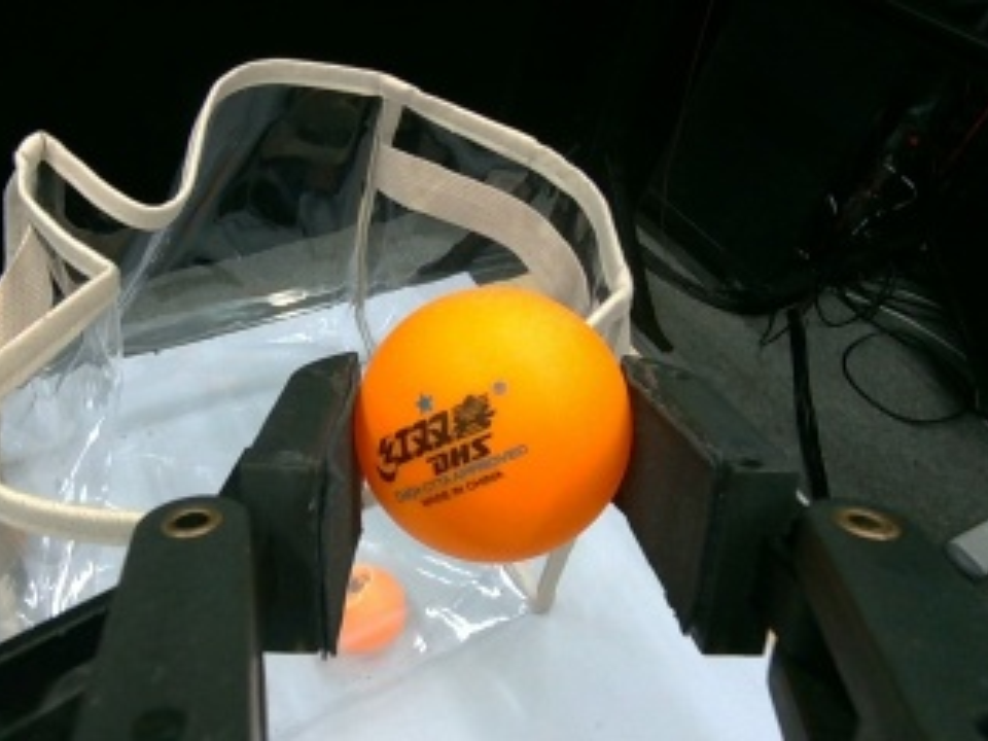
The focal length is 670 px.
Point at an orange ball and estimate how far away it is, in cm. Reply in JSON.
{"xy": [375, 622], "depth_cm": 31.7}
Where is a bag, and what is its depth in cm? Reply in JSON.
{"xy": [359, 202], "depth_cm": 36.0}
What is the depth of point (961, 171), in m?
1.527
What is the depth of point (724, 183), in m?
1.497
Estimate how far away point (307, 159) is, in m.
0.343
